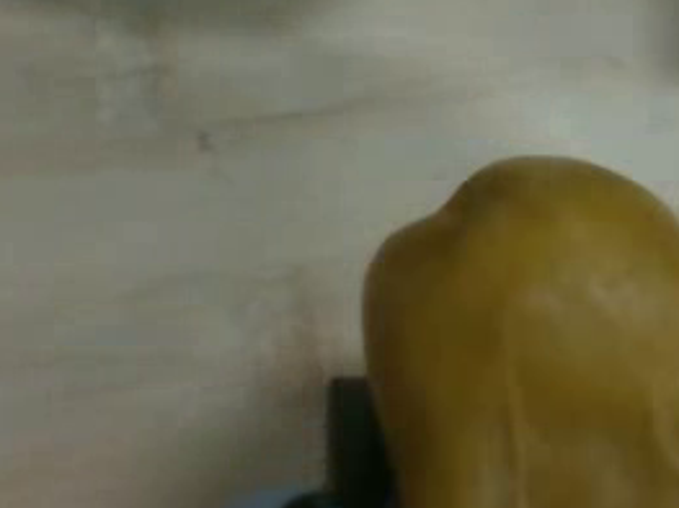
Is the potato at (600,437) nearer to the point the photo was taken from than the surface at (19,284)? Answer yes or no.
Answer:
yes
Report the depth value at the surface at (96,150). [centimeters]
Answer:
24.5 cm
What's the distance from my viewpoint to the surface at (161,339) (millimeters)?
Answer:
239 mm
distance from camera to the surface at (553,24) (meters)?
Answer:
0.252 m
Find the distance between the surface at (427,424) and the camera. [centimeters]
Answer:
14.4 cm
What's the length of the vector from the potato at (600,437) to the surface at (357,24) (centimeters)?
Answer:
12.3 cm
